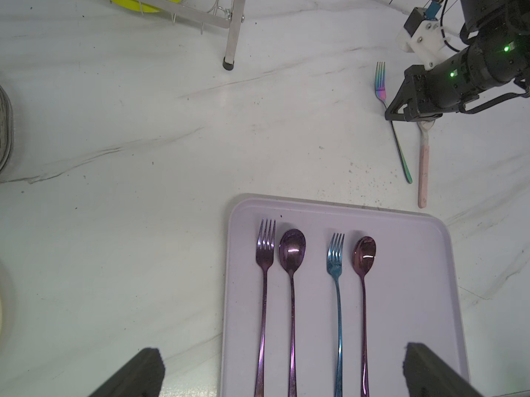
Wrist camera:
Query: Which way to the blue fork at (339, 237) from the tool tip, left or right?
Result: Right
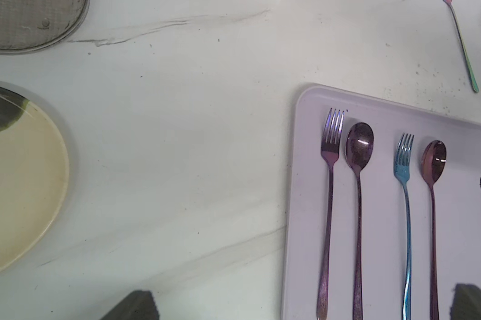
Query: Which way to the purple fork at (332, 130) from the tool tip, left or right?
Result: Right
